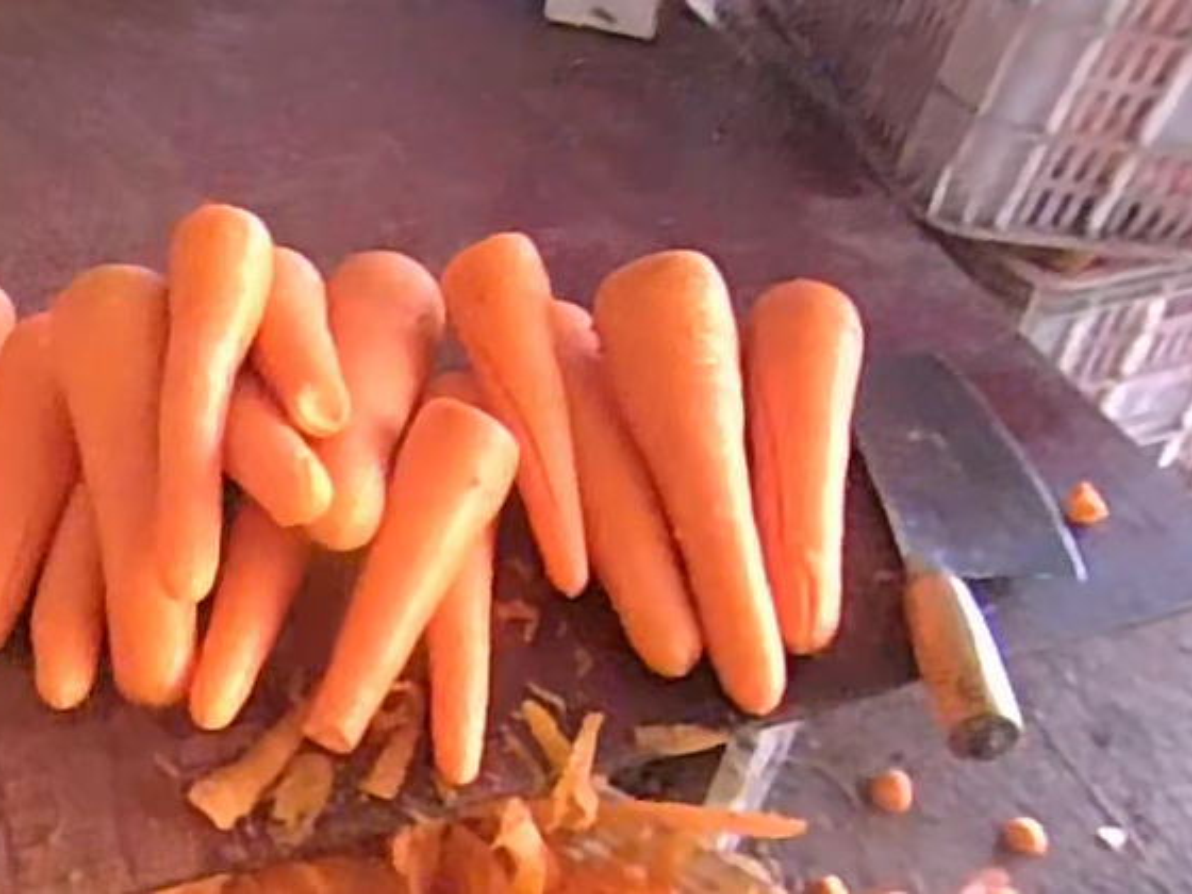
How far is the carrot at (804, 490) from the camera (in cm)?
64.7
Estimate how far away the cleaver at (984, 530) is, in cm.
63.6
